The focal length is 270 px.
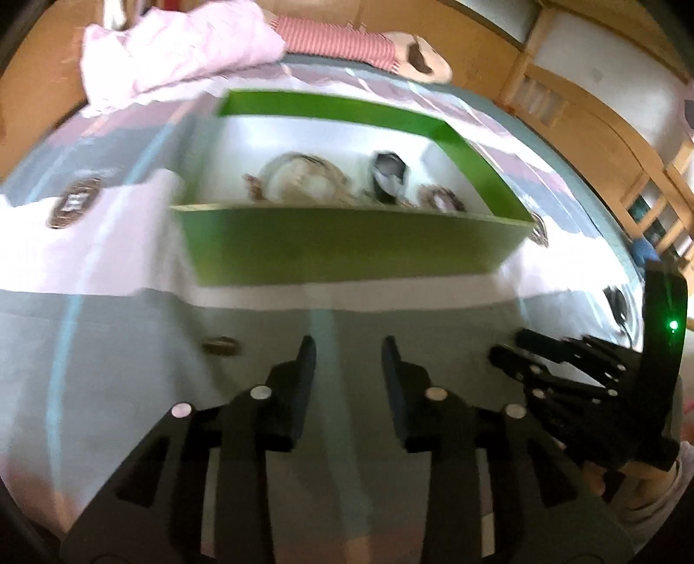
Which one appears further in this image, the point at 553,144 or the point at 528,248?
the point at 553,144

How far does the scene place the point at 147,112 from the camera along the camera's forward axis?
0.955 feet

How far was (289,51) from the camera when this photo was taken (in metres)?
0.719

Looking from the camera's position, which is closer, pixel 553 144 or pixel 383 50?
pixel 383 50

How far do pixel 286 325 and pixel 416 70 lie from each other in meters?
1.088

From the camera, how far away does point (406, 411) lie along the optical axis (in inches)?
2.82

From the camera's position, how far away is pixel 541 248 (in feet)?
1.028

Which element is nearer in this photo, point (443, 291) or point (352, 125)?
point (443, 291)

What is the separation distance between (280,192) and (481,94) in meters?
1.739

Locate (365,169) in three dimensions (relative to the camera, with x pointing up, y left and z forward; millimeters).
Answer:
(123, -21, 293)

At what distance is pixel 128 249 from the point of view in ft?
0.525

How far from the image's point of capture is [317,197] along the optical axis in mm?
210

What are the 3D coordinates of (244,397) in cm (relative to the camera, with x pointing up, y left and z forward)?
(-3.8, 3.2, 7.3)

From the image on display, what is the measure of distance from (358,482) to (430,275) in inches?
6.52

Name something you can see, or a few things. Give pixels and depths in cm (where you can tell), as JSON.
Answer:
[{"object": "dark watch", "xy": [390, 173], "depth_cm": 28.0}, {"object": "green box", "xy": [347, 243], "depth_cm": 15.8}, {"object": "bangle", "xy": [299, 178]}, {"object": "small ring", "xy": [220, 346]}]

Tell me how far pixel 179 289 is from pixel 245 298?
47mm

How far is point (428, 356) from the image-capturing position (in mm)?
177

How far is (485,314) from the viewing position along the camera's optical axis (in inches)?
8.38
